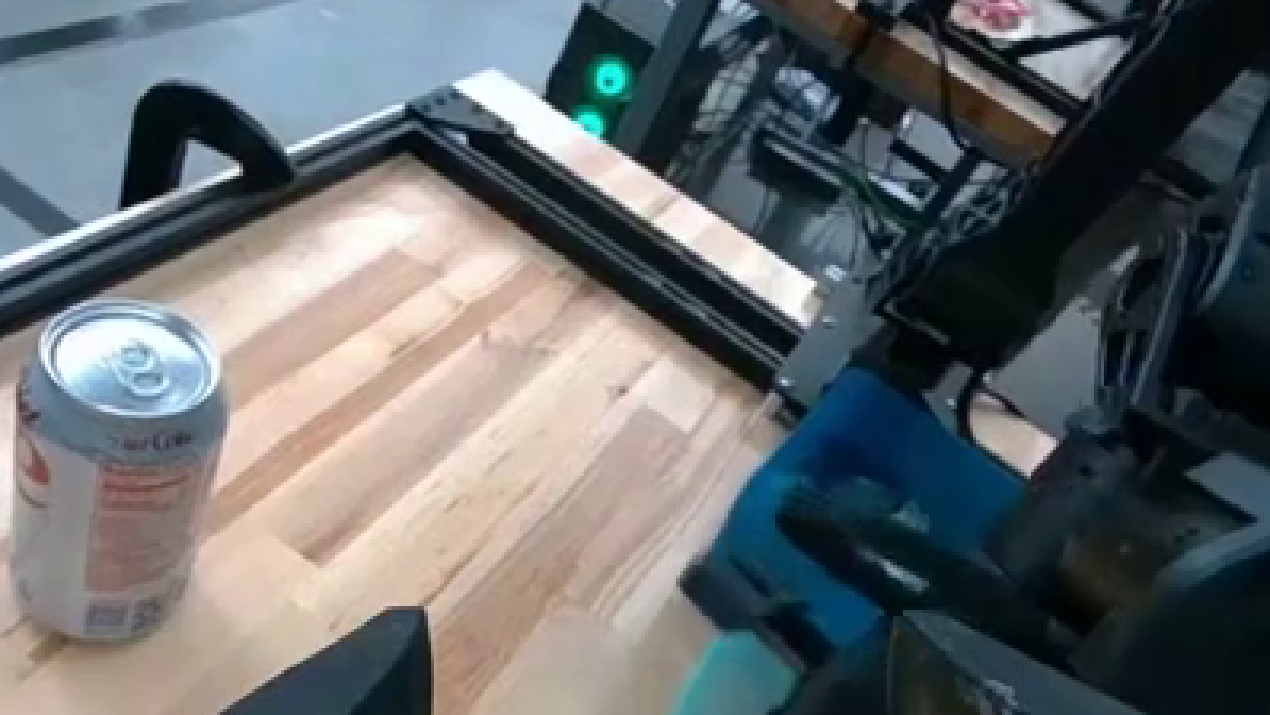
Would a ruler show the can as wider than 10 cm? (Y/N) N
What's the camera's distance to the can (cm)? Leave out the unit. 32.5
